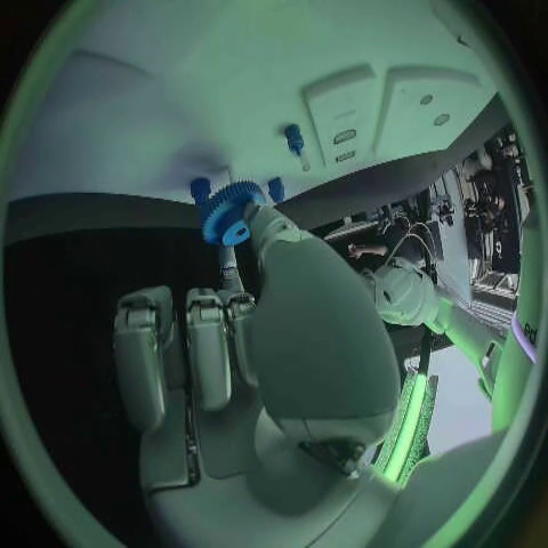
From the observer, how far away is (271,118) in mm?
94

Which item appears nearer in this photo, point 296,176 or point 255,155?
point 255,155

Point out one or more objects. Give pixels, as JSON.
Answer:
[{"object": "gear", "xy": [227, 214]}, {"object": "board", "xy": [171, 103]}]

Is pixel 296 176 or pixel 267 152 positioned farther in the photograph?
pixel 296 176

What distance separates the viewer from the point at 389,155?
0.494 ft

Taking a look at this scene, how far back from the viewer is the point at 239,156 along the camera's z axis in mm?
128

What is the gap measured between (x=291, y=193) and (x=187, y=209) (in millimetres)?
166

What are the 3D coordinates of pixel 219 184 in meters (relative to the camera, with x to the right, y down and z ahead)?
(-0.057, -0.082, 0.161)

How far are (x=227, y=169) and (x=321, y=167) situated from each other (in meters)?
0.117

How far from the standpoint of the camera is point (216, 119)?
3.22 inches

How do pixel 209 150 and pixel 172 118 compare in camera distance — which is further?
pixel 209 150

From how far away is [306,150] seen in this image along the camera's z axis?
0.139 metres

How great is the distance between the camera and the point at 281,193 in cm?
18.6

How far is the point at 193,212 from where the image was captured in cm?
21.9

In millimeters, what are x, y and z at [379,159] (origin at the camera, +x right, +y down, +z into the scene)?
(154, -128, 160)

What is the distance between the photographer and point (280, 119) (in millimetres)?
96

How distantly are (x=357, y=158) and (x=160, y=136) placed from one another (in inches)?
8.17

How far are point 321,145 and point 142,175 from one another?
167mm
